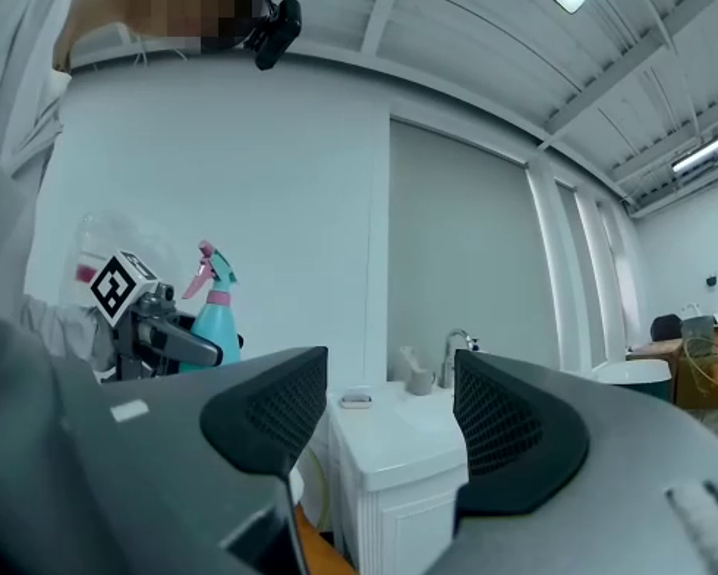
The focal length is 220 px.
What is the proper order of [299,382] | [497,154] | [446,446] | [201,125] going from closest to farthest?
[299,382], [446,446], [201,125], [497,154]

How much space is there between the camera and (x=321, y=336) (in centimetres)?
89.8

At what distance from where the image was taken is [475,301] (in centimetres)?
126.2

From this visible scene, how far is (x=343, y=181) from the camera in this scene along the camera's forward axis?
3.319ft

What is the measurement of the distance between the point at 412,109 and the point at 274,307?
1.572 meters

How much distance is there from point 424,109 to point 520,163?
1.206 metres

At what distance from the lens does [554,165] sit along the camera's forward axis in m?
1.513

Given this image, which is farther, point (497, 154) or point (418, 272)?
point (497, 154)

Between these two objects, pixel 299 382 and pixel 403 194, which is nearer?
pixel 299 382

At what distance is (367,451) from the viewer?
57.6 centimetres

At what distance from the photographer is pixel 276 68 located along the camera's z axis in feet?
3.340

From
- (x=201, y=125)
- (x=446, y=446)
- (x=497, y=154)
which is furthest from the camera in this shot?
(x=497, y=154)

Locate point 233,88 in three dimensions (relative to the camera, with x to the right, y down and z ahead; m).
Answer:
(-0.817, -1.136, 0.942)

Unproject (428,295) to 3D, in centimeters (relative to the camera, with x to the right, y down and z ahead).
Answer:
(38.3, 5.1, 119.6)

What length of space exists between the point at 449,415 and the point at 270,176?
123.3 cm

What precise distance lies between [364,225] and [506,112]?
161.7 cm

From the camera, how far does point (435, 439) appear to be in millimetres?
609

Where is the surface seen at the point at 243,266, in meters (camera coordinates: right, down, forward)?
(-0.468, -0.074, 0.868)

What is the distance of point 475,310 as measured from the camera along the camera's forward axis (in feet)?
4.108

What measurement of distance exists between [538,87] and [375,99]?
145.8 cm

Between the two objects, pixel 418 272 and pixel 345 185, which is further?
pixel 418 272

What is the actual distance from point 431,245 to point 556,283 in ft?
4.095

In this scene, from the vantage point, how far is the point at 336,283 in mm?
938
